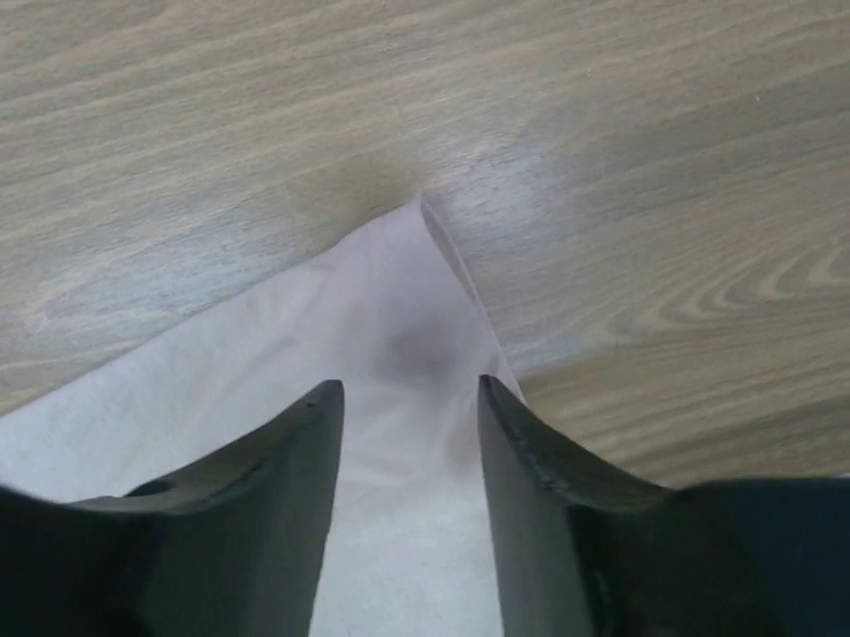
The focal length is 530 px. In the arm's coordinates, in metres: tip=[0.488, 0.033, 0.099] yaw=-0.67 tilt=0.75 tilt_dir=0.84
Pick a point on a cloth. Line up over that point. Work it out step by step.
Cloth: pixel (381, 315)
Spot straight below the gripper: (406, 350)
Offset right in the picture ~ -0.010 m
Offset up in the picture ~ 0.015 m
Picture right, in the arm's axes = (cos(yaw), sin(yaw)) = (cos(-0.67), sin(-0.67)) = (0.784, -0.621)
Picture up, in the arm's axes = (-sin(yaw), cos(yaw)) = (0.621, 0.784)
Move = offset right * picture right + offset up * picture up = -0.010 * (0.784, -0.621) + 0.015 * (0.621, 0.784) = (0.001, 0.018) m
Goal = tip + move = (0.488, 0.033) + (0.001, 0.018) = (0.489, 0.051) m
Length of the move = sqrt(0.001**2 + 0.018**2) = 0.018 m
Lined up to begin with (within 0.02 m)? 0.018 < 0.02, so yes
